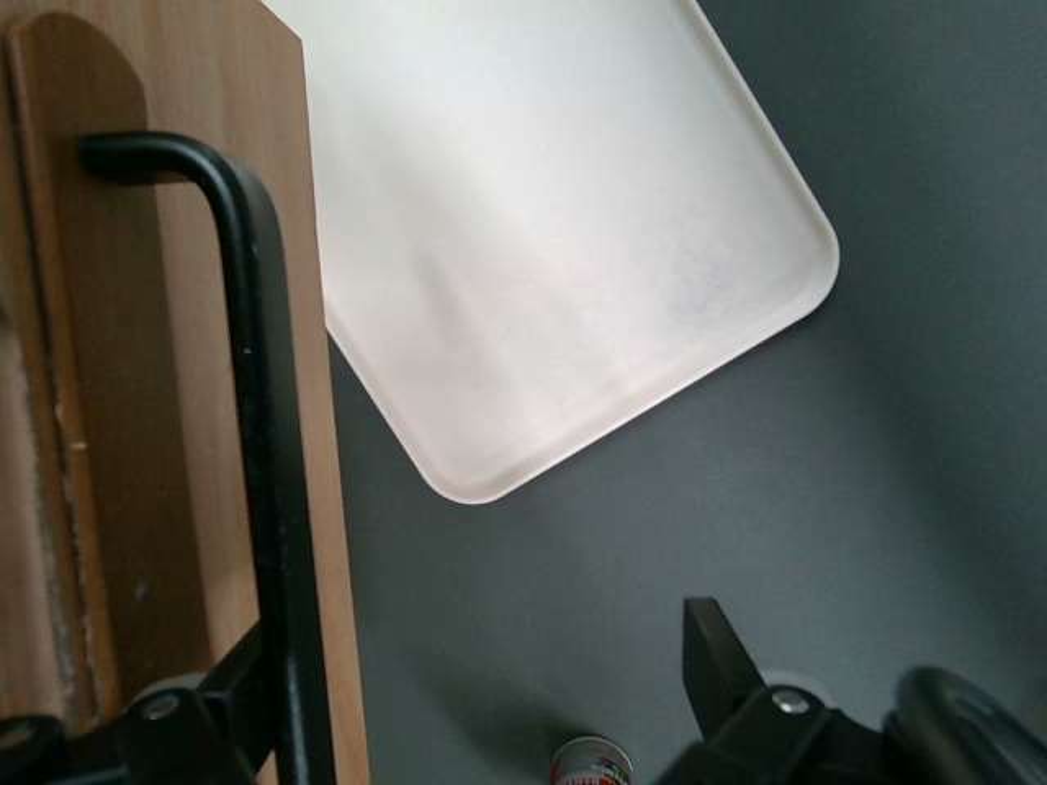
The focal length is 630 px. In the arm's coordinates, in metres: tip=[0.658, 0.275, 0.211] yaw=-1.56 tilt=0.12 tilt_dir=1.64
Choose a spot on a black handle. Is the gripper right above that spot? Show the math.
Black handle: pixel (270, 475)
Going straight down, the gripper lands at: (560, 431)
Offset right in the picture ≈ -0.032 m
Offset up in the picture ≈ 0.044 m (measured parallel to the ground, though from here the point appears below the landing spot)
Picture right, in the arm's axes = (cos(yaw), sin(yaw)) = (cos(-1.56), sin(-1.56)) = (0.011, -1.000)
Picture up, in the arm's axes = (-sin(yaw), cos(yaw)) = (1.000, 0.011)
Move = offset right * picture right + offset up * picture up = -0.032 * (0.011, -1.000) + 0.044 * (1.000, 0.011) = (0.044, 0.032) m
Target = tip + move = (0.658, 0.275) + (0.044, 0.032) = (0.702, 0.307) m
Length of the move = sqrt(0.044^2 + 0.032^2) = 0.054 m
Lined up (within 0.02 m)? 0.054 >= 0.02, so no
